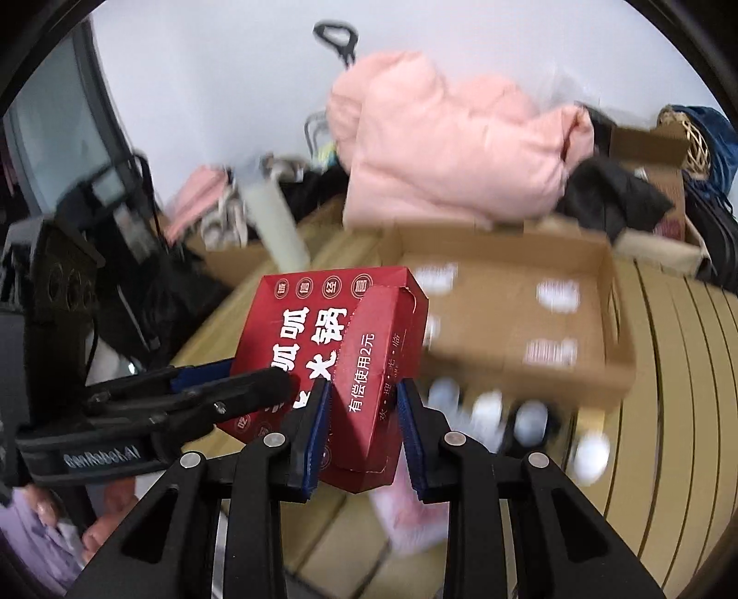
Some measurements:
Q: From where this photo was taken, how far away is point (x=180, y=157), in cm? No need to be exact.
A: 119 centimetres from the camera.
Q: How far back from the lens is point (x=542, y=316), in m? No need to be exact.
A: Roughly 0.28 metres from the viewpoint.
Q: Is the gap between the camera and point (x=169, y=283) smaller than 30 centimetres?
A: no
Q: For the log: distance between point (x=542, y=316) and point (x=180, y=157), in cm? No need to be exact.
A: I get 179 centimetres.
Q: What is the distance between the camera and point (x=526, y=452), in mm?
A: Its depth is about 176 millimetres.
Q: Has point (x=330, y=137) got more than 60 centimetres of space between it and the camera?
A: yes
